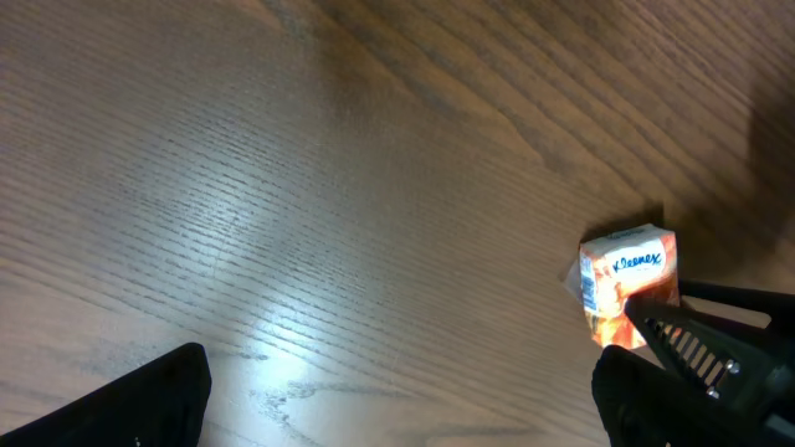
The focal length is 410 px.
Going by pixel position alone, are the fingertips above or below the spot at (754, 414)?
Above.
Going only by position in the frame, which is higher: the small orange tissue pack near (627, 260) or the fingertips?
The small orange tissue pack near (627, 260).
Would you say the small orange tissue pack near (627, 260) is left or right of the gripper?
right
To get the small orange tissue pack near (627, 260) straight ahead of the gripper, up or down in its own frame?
Down.
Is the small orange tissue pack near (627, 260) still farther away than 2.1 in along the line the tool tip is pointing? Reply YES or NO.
YES.
